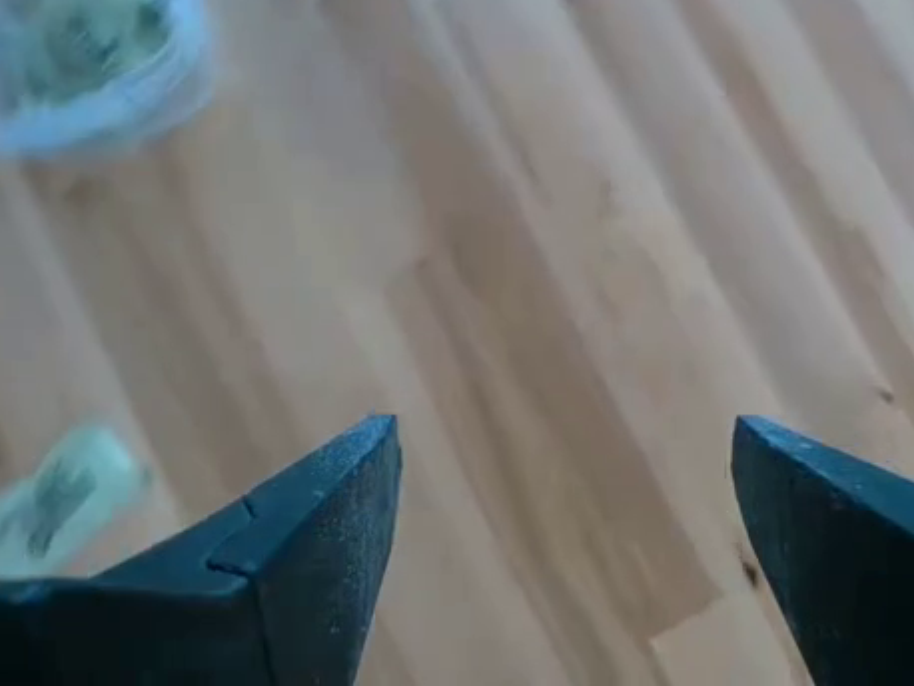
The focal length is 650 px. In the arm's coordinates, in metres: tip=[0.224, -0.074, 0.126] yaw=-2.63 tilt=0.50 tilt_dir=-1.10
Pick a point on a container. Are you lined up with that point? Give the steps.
Container: at (48, 58)
Where the gripper would land: (534, 429)
Offset right in the image ≈ -0.184 m
Offset up in the image ≈ 0.136 m
Image right, in the arm's axes = (cos(yaw), sin(yaw)) = (cos(-2.63), sin(-2.63)) = (-0.872, -0.490)
Image up, in the arm's axes = (-sin(yaw), cos(yaw)) = (0.490, -0.872)
Move = offset right × image right + offset up × image up = -0.184 × (-0.872, -0.490) + 0.136 × (0.490, -0.872) = (0.227, -0.028) m
Goal = tip + move = (0.224, -0.074) + (0.227, -0.028) = (0.451, -0.102) m
Length of the move = √(0.227² + (-0.028)²) = 0.229 m
Lined up (within 0.02 m)? 0.229 ≥ 0.02, so no
